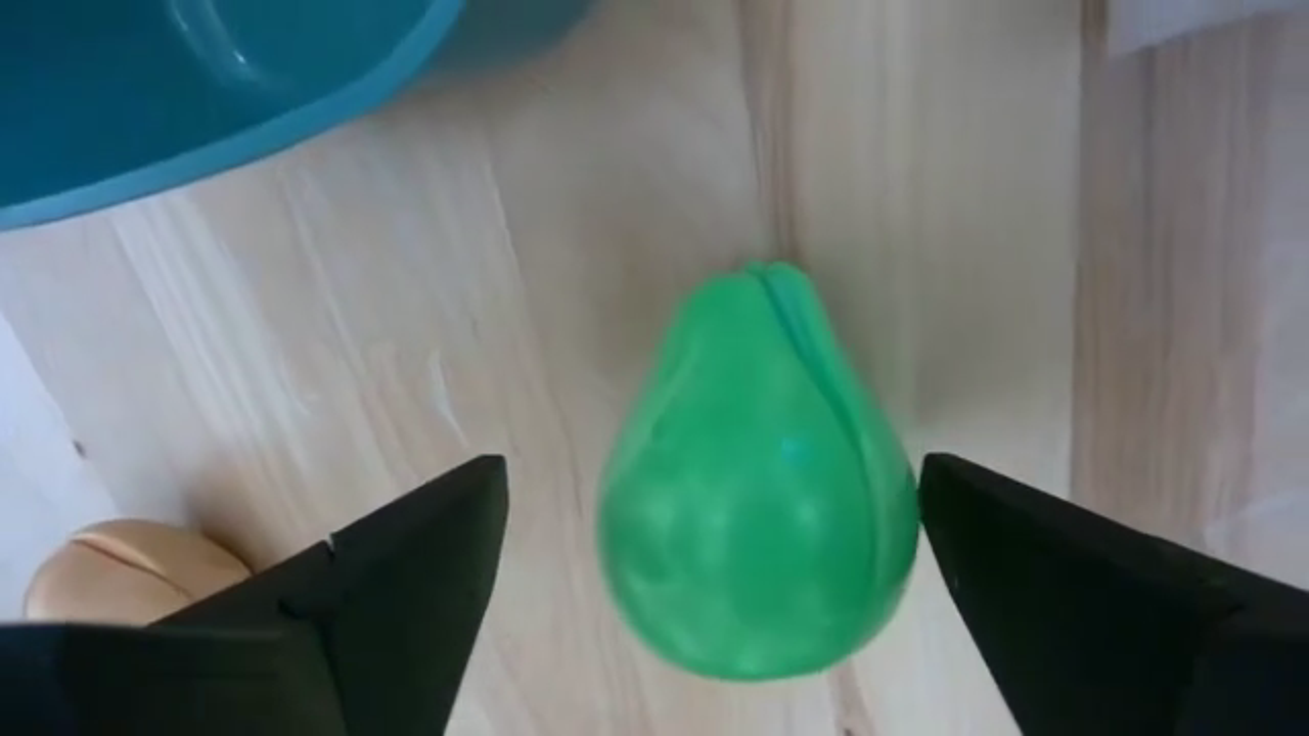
### As the image shows it, is the green pear-shaped fruit at (761, 499) left or right of the small teal-blue rectangular plastic container at (160, 90)?
Right

### Is the width of the green pear-shaped fruit at (761, 499) shorter than 10 cm? True or false?
True

### In the camera image, is the small teal-blue rectangular plastic container at (160, 90) up or down from the green pear-shaped fruit at (761, 499)?
Up

